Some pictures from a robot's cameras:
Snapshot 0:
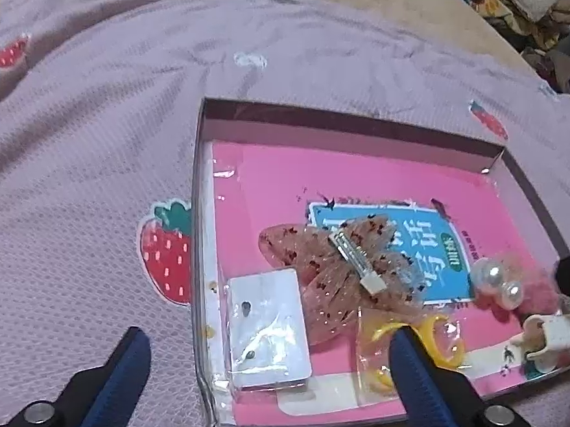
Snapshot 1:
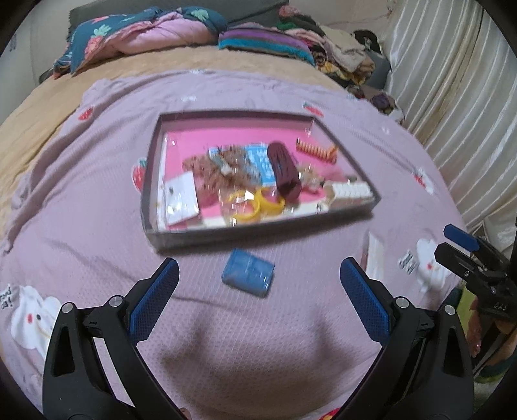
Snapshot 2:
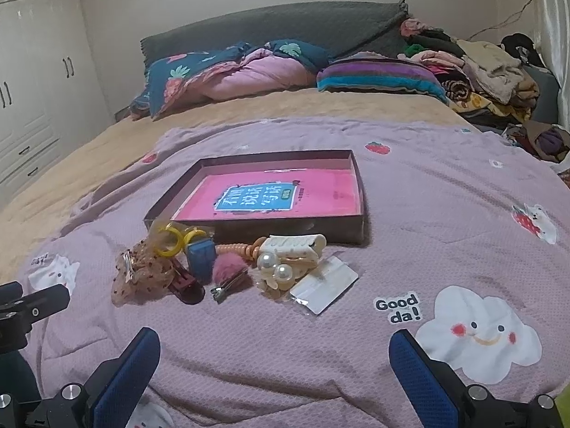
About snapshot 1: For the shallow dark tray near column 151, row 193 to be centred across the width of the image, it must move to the right.
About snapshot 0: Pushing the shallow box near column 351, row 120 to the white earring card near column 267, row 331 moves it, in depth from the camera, closer
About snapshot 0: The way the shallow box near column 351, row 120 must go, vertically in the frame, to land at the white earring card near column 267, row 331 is down.
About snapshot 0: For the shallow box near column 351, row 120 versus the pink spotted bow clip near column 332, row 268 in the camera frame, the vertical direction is up.
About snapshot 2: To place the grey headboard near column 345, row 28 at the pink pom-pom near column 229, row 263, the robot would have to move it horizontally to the left in the image.
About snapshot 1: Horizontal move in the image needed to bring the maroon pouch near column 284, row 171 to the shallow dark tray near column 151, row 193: left.
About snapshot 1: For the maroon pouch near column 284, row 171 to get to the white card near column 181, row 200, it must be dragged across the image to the left.
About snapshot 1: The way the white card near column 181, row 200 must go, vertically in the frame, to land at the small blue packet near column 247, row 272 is down.
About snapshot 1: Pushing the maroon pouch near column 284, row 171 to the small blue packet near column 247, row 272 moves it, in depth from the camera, closer
